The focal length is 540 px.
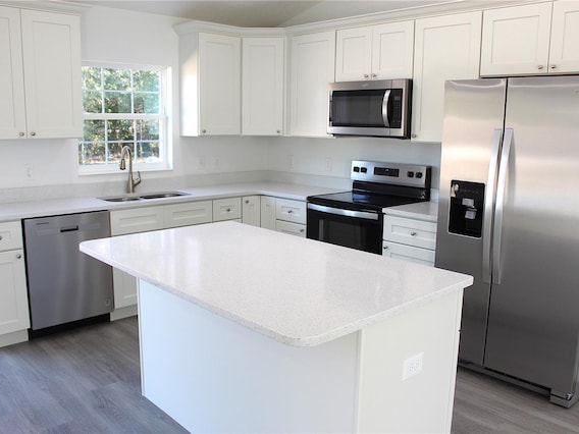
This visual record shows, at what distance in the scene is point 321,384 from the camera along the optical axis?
1.84m

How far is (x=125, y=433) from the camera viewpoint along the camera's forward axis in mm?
2615

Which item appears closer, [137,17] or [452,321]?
[452,321]

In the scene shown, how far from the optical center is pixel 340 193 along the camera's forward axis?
14.9 feet

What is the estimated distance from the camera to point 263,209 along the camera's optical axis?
15.5ft

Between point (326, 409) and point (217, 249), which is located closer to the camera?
point (326, 409)

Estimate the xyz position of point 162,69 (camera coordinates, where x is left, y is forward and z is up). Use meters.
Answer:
(1.10, 4.68, 1.27)

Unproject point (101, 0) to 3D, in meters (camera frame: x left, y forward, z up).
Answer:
(1.41, 4.06, 1.62)

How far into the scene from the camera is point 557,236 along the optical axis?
2.82 metres

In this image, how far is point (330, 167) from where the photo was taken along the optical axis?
4904 millimetres

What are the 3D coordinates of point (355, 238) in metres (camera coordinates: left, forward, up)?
(-0.48, 3.97, -0.16)

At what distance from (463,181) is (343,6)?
7.07 ft

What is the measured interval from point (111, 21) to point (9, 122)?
47.3 inches

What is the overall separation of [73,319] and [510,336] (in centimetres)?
286

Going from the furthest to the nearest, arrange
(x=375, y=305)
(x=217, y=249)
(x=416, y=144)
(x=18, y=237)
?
(x=416, y=144) > (x=18, y=237) > (x=217, y=249) > (x=375, y=305)

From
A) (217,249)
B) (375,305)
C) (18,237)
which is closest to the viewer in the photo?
(375,305)

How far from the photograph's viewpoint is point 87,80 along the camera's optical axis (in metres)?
4.27

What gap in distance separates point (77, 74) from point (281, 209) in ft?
6.12

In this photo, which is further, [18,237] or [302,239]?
[18,237]

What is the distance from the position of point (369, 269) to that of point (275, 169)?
132 inches

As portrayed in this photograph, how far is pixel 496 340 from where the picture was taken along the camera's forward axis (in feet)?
10.3

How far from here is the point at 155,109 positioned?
4.73 m

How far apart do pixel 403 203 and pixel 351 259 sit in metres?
1.74
